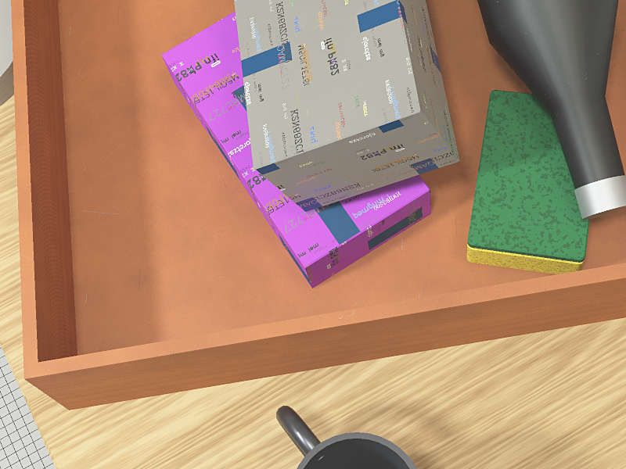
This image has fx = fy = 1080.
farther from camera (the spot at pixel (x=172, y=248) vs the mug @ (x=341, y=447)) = The spot at pixel (x=172, y=248).
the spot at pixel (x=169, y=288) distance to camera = 66cm.
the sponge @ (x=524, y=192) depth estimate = 63cm.
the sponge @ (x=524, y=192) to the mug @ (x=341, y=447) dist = 19cm.
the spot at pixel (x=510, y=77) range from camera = 69cm.
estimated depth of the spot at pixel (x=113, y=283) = 67cm.
